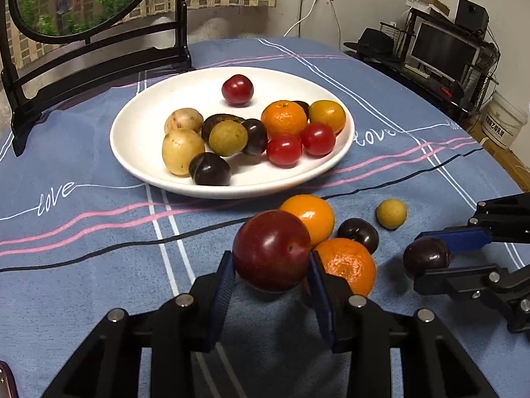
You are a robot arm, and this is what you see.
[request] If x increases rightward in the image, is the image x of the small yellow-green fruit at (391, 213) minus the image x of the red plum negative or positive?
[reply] positive
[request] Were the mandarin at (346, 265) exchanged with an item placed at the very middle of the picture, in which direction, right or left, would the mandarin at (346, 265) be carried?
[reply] left
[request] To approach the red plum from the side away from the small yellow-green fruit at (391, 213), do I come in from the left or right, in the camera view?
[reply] left
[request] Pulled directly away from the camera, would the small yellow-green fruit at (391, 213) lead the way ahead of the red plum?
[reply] yes
